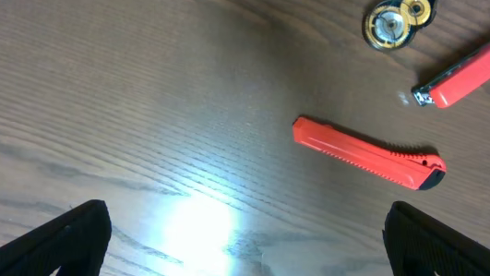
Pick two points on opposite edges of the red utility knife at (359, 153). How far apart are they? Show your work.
Physical size: about 14.5 cm
Edges: (293, 134), (442, 177)
Size in pixels = sqrt((442 - 293)^2 + (177 - 134)^2) = 155 px
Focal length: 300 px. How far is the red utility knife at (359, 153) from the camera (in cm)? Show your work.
Distance from the camera = focal length * physical size / size in pixels = 300 * 14.5 / 155 = 28.1 cm
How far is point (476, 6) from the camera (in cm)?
29.0
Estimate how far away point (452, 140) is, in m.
0.29
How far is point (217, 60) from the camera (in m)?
0.29
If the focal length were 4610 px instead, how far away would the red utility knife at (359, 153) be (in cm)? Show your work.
Distance from the camera = focal length * physical size / size in pixels = 4610 * 14.5 / 155 = 431.3 cm
